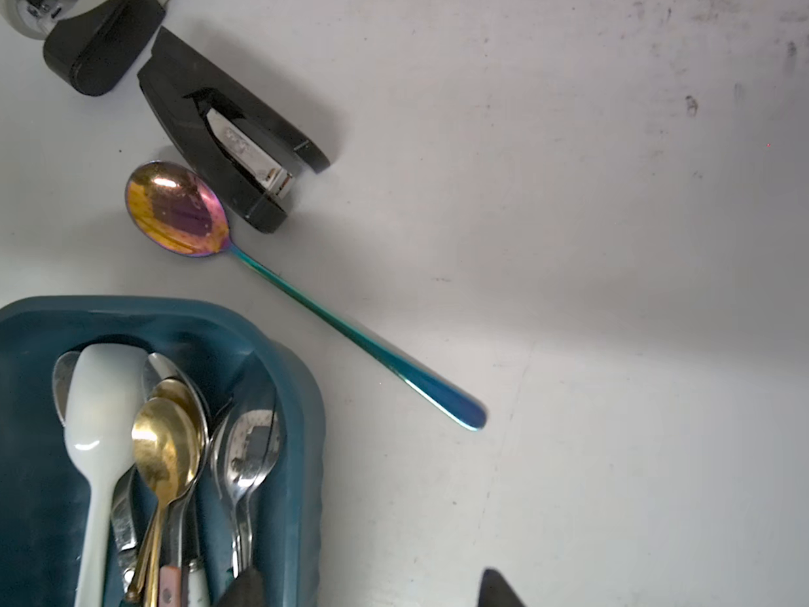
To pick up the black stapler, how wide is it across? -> 42 mm.
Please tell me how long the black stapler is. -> 94 mm.
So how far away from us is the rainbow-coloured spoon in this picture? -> 219 mm.
